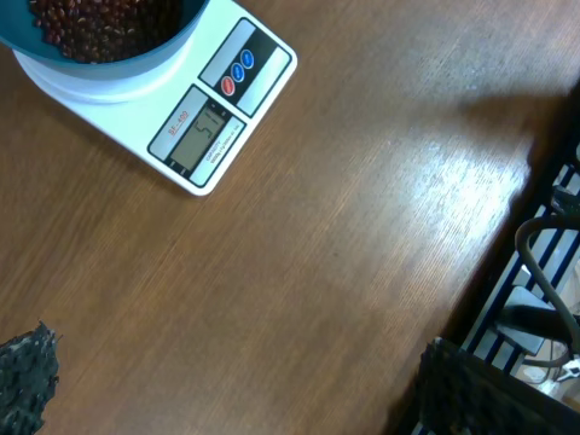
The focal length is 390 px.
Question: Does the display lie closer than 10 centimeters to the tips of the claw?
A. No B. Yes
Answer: A

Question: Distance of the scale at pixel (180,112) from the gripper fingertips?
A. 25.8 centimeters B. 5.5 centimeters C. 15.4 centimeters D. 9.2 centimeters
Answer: A

